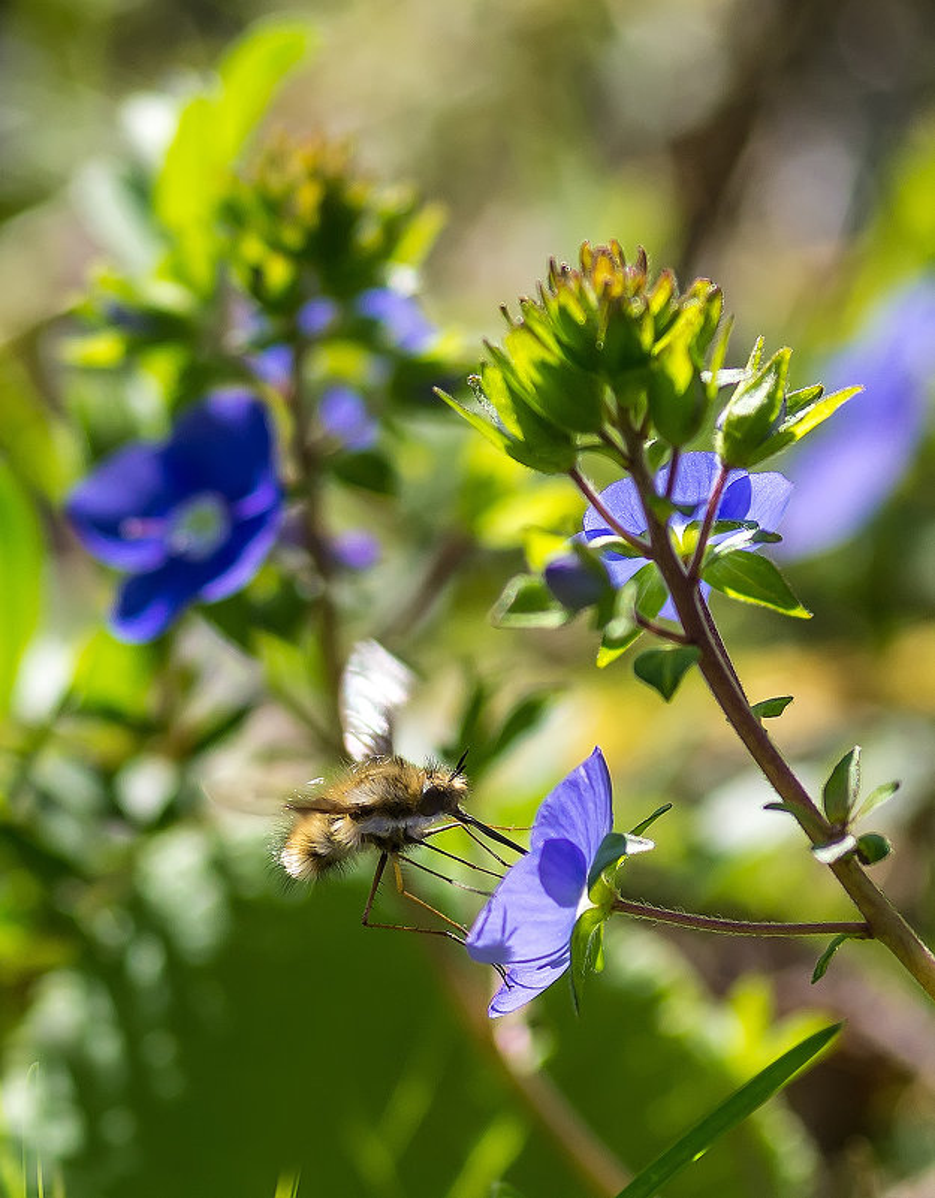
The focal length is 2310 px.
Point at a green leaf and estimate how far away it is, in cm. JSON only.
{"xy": [222, 141], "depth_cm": 13.6}
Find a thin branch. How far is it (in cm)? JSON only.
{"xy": [741, 923], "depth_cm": 8.9}
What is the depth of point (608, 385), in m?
0.090
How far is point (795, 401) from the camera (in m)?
0.091
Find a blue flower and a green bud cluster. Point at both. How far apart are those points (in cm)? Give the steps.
Blue flower: at (545, 890), depth ≈ 8.9 cm
Green bud cluster: at (599, 358), depth ≈ 9.0 cm
Difference in the image plane ≈ 2.1 cm
Depth difference = 9.0 - 8.9 = 0.1 cm
Total distance = sqrt(difference in the image plane^2 + depth difference^2) = sqrt(2.1^2 + 0.1^2) = 2.1 cm
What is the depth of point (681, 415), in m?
0.088
